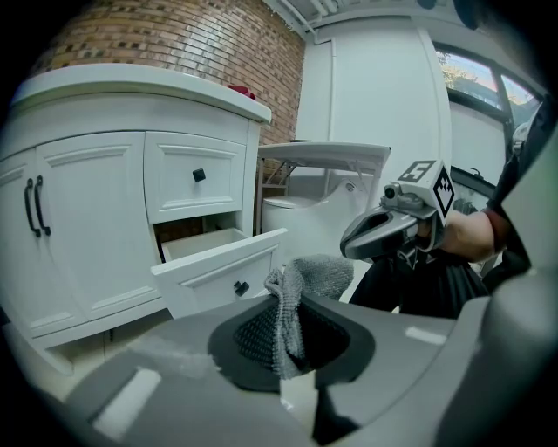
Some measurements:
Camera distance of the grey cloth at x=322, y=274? 11.7 cm from the camera.
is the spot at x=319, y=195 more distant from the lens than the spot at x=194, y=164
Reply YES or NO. YES
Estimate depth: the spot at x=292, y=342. Estimated at 7.8 cm.
